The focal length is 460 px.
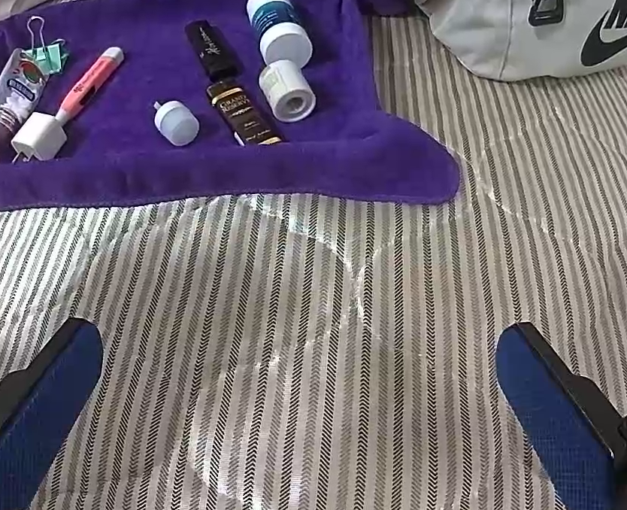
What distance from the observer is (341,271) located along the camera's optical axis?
0.24m

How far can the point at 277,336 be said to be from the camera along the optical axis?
0.23m

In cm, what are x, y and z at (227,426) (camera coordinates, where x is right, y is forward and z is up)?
(-3.9, 20.4, -8.1)

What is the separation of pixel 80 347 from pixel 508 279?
214 mm

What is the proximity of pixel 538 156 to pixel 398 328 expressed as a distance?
0.522 feet

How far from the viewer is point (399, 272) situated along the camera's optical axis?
0.24 m

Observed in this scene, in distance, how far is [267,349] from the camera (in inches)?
8.83

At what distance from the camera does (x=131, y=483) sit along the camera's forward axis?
7.41 inches

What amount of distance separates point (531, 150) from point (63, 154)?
1.073 ft

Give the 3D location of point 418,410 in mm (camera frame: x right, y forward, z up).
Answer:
(49, 206, -74)

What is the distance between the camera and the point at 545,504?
0.581 ft

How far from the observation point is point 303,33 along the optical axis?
29.6 centimetres

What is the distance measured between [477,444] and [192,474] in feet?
0.43

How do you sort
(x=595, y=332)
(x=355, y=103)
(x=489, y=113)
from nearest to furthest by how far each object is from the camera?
1. (x=595, y=332)
2. (x=355, y=103)
3. (x=489, y=113)

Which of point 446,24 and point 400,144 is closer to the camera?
point 400,144

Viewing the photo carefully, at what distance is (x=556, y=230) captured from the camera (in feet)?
0.83

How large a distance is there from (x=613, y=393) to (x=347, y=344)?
0.15 meters

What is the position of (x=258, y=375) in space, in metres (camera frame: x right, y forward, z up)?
(-0.026, 0.218, -0.059)

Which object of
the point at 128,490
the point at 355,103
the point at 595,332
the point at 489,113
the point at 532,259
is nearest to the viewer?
the point at 128,490

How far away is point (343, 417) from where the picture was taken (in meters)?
0.21

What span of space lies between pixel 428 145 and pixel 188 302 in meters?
0.16

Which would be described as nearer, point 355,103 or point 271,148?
point 271,148
